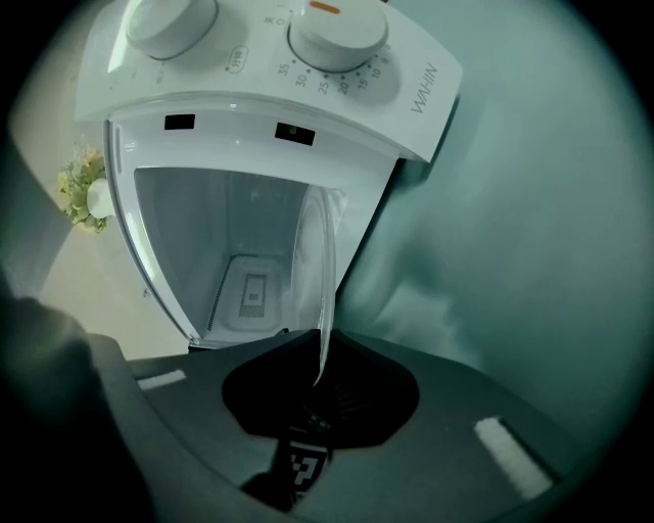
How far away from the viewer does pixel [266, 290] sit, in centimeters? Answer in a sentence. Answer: From where the picture was taken, pixel [266, 290] is about 35.6 cm away.
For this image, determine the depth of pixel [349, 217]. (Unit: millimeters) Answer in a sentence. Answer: In camera coordinates, pixel [349, 217] has a depth of 133 mm.
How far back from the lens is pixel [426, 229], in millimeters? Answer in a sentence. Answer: The camera sees pixel [426, 229] at a depth of 90 mm.
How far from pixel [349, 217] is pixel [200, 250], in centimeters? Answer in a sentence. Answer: Pixel [200, 250] and pixel [349, 217] sit about 26.5 cm from each other.
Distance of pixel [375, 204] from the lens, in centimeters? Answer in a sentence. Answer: Pixel [375, 204] appears at a camera distance of 12.9 cm.
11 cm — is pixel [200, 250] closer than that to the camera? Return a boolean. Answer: False
